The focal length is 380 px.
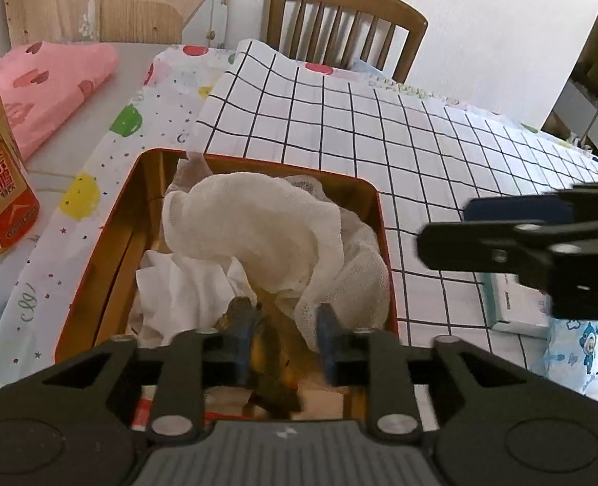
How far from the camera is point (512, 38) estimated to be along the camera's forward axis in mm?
1056

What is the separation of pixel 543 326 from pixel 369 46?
995 millimetres

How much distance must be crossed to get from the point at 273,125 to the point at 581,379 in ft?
1.37

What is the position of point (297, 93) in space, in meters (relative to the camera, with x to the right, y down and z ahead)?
(-0.001, -0.195, 0.475)

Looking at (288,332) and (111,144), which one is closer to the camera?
(288,332)

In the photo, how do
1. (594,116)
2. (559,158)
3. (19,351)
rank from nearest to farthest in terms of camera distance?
(19,351) → (559,158) → (594,116)

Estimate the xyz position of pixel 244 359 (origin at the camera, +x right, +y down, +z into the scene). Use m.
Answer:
(-0.013, 0.029, 0.093)

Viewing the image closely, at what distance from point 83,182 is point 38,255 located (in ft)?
0.29

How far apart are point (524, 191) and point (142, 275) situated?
0.47m

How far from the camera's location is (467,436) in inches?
2.20

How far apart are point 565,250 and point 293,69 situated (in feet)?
1.63

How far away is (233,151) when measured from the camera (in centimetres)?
38.0

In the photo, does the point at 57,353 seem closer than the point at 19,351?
Yes

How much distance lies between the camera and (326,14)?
1015mm

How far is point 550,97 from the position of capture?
121.8cm

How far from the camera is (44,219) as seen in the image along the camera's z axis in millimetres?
285

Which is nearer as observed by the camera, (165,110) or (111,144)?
(111,144)

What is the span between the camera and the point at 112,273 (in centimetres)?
23.9

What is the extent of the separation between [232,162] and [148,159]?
0.07 metres

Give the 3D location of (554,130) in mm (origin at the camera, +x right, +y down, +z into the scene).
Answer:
(1980, -826, 2389)

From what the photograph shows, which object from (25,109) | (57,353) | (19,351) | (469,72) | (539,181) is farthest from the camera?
(469,72)

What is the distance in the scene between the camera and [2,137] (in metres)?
0.21

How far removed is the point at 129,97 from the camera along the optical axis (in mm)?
414
